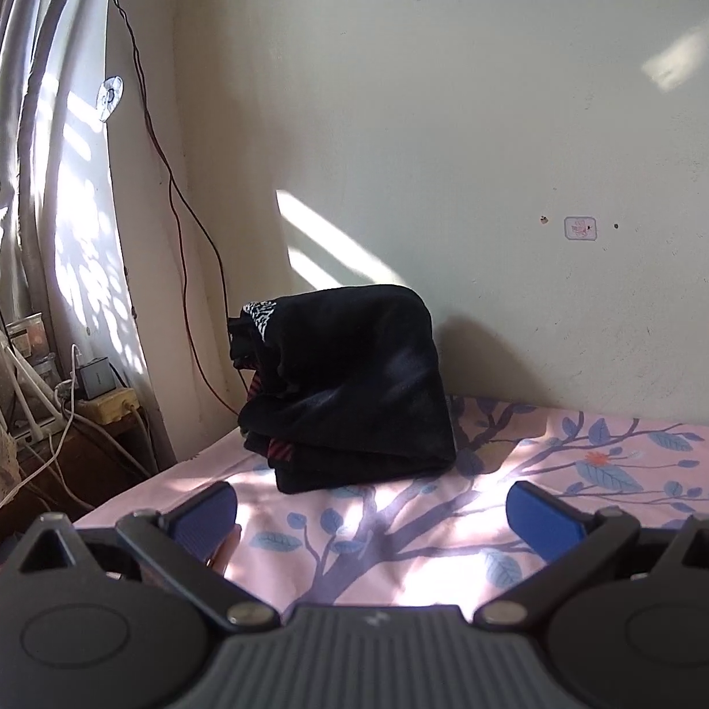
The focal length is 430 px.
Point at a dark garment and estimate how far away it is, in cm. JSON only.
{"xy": [345, 403], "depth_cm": 40.5}
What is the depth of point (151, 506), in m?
0.395
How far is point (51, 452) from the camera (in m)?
0.486
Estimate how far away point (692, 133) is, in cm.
29.2
